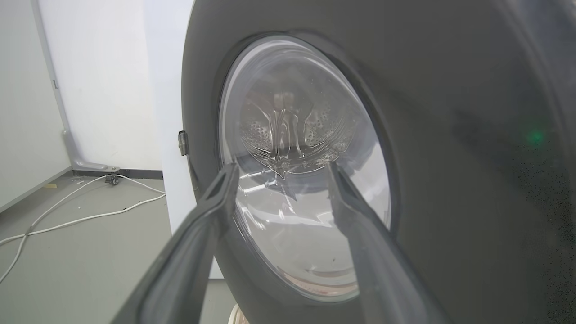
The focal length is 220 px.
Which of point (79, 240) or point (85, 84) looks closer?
point (79, 240)

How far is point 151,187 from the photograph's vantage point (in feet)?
3.457

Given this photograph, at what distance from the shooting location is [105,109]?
96.2cm

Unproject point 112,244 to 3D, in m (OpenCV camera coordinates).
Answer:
(-0.594, 0.302, 0.733)

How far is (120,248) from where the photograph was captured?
0.723 metres

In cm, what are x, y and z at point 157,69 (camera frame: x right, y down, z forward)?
(-23.0, -15.5, 38.9)

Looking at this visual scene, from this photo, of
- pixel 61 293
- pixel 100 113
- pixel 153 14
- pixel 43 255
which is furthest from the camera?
pixel 100 113

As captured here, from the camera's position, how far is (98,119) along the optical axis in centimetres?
97.7

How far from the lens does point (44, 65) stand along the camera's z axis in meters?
0.841

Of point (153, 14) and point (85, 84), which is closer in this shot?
point (153, 14)

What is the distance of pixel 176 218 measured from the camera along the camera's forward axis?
52.6cm

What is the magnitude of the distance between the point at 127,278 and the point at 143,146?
629 mm

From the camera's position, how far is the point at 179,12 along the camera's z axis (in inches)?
14.09

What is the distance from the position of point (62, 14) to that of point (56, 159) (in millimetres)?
604

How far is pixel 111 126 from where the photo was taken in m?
0.996

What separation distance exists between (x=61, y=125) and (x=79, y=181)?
274 mm

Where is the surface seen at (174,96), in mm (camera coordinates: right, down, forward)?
(-207, -111, 407)

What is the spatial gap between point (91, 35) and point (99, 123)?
0.374 m

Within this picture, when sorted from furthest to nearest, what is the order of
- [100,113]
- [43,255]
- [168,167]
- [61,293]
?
[100,113], [43,255], [61,293], [168,167]

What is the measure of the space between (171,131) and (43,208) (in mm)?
902

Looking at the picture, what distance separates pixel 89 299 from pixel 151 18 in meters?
0.713

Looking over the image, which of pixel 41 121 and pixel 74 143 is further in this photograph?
pixel 74 143

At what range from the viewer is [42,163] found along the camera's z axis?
0.875m
